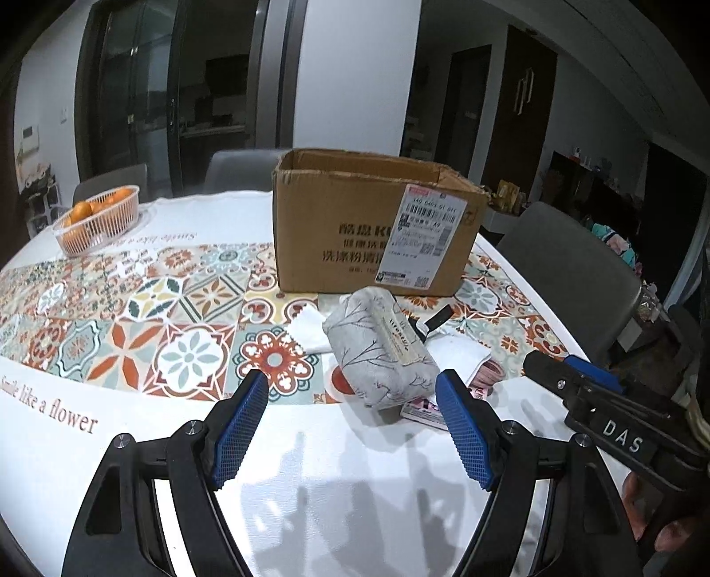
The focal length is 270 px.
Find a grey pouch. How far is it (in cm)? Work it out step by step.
Pixel: (382, 350)
Edges: (344, 297), (410, 402)
Size in the image = √((410 - 344)² + (402 - 297)²) = 124 px
Physical size ≈ 8.9 cm
Depth = focal length · physical size / size in the image = 270 · 8.9 / 124 = 19.4 cm
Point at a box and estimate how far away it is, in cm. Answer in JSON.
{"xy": [355, 231], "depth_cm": 28.4}
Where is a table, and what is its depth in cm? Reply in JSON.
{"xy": [310, 488], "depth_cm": 16.4}
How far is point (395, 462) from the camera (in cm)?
18.6
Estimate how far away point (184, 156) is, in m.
2.658
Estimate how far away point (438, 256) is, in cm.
31.4
